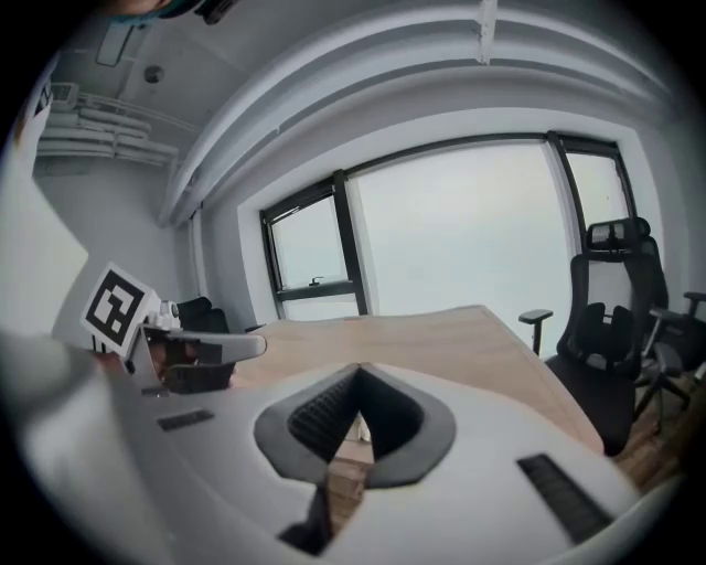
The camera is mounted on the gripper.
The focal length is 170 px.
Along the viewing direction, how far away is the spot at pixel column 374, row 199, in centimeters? 116.7 centimeters.
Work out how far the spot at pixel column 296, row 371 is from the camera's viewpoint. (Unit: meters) 0.488 meters.
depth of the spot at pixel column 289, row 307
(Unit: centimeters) 158.7 centimeters.
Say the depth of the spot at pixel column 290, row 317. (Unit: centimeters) 160.4 centimeters.
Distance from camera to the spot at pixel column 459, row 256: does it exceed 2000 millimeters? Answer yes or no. No.
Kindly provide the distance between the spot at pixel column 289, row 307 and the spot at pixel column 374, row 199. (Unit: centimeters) 126.1 centimeters.
